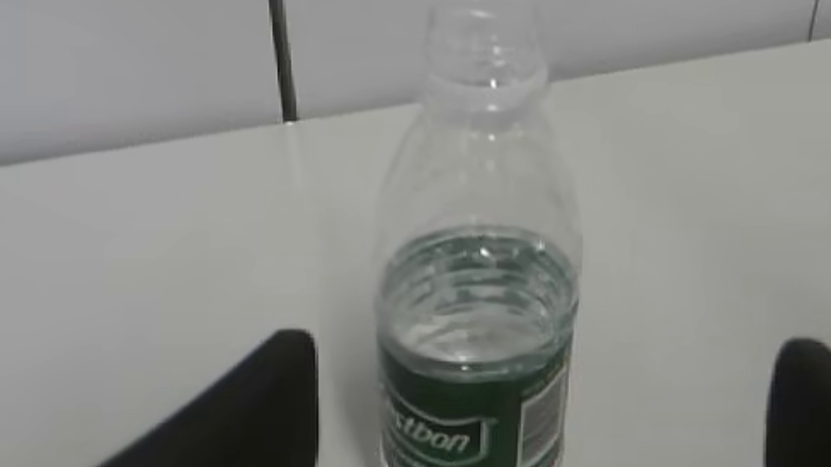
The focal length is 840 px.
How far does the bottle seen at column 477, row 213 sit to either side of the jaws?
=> 1.8 cm to the left
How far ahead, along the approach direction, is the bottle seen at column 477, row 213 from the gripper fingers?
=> 9.1 cm
